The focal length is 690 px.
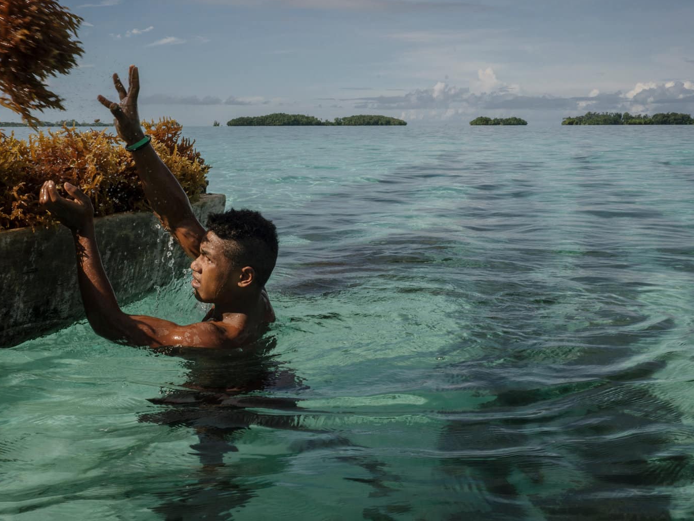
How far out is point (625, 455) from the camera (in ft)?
12.2

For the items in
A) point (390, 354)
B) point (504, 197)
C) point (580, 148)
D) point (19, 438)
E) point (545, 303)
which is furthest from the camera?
point (580, 148)

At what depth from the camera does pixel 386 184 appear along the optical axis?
19.4 metres

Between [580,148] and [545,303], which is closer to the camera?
[545,303]

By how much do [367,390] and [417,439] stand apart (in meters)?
0.81

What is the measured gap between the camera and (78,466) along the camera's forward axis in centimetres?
345

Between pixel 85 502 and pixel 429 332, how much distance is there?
3.44 meters

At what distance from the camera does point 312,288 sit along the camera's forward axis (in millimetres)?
7342

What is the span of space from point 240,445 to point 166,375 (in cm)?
109

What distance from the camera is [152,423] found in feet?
12.9

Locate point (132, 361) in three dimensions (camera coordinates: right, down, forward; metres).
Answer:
(-1.53, 0.72, 4.83)

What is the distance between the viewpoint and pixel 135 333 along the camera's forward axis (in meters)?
4.13

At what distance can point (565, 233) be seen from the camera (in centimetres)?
1119

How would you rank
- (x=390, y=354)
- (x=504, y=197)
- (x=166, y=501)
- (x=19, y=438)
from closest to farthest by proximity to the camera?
(x=166, y=501) < (x=19, y=438) < (x=390, y=354) < (x=504, y=197)

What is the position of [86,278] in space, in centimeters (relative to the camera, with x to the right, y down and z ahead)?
(-161, 11, 417)

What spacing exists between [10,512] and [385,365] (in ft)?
9.29

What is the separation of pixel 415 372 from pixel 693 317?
9.89 feet

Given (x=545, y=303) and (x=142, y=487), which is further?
(x=545, y=303)

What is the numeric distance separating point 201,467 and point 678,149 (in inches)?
1444

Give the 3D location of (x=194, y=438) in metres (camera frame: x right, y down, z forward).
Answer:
(-0.84, 0.98, 3.73)

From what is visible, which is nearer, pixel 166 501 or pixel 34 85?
pixel 166 501

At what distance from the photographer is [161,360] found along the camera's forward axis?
4.78 m

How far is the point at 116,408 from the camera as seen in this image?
4125mm
